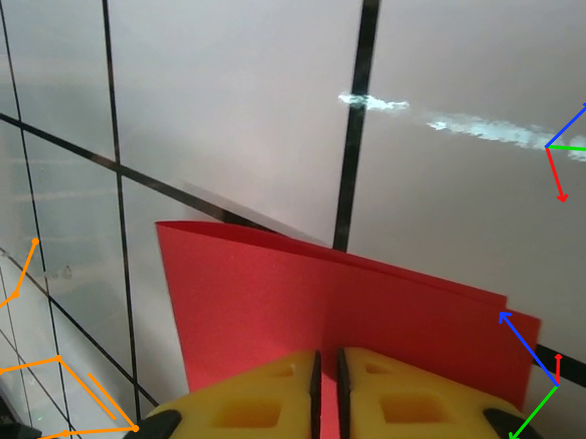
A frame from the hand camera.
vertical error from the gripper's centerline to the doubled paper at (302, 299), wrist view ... 1.6 cm up
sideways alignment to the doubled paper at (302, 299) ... 0.7 cm to the left
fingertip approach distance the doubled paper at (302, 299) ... 0.6 cm
